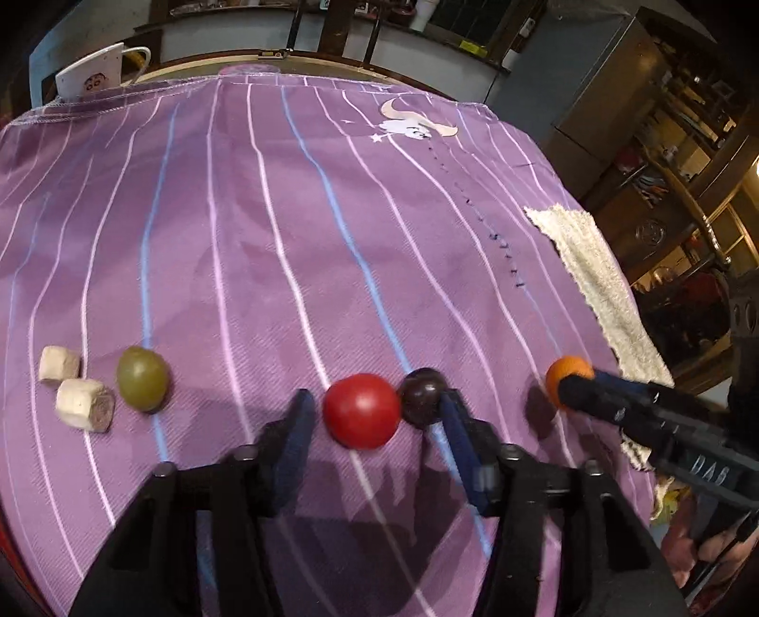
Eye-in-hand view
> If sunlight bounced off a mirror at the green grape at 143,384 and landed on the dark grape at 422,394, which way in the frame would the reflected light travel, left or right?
Right.
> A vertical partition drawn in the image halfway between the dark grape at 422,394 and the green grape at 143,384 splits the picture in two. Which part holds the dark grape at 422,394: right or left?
Right.
